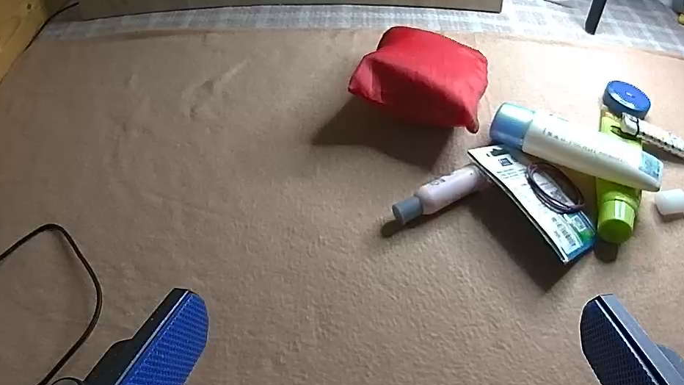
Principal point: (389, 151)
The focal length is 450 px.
What is the camera-relative position of the red pouch, in millimeters, with the axes x forward, y right, z down? (346, 25, -62)
What is the position of the white bottle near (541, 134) expressed in the camera frame? Axes: x forward, y right, z down. Answer in millimeters. (337, 113, -19)
